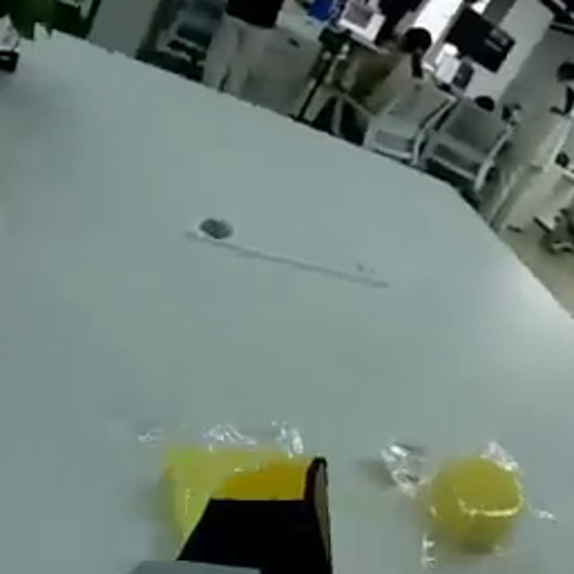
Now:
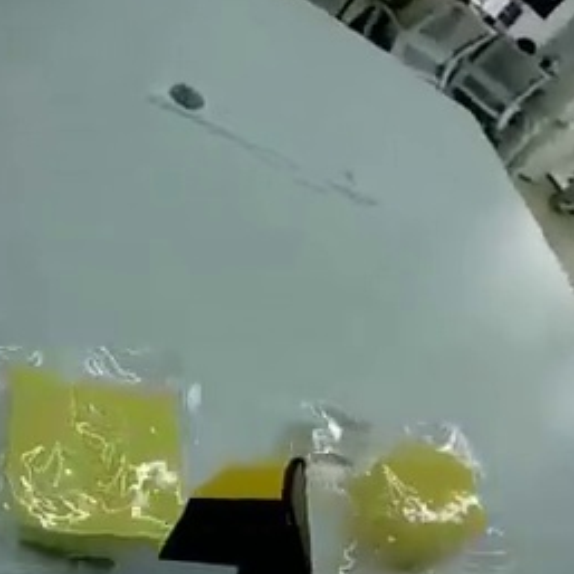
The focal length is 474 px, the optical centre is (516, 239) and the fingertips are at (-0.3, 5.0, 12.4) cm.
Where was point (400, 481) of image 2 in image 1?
[457, 486]
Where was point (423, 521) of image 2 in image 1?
[481, 515]
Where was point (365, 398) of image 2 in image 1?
[418, 431]
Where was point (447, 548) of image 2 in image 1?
[506, 532]
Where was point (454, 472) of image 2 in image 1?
[498, 474]
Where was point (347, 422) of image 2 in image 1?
[409, 448]
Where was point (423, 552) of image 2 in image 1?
[486, 538]
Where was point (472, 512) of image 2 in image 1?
[519, 503]
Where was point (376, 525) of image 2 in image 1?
[445, 522]
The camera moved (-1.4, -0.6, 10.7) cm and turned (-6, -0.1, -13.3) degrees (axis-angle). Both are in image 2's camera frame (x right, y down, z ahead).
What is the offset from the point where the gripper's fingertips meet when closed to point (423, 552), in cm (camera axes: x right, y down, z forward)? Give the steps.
Same point in image 1: (486, 538)
Lens distortion: too large to triangulate
Depth by eye ≈ 23.4 cm
Right of the camera ≈ -5.6 cm
Down from the camera ≈ 18.7 cm
Offset = (right, down, depth) - fingertips = (-5.6, 18.7, 23.4) - (-0.3, 5.0, 12.4) = (-5.3, 13.7, 11.0) cm
Would the fingertips close on that exact spot? no
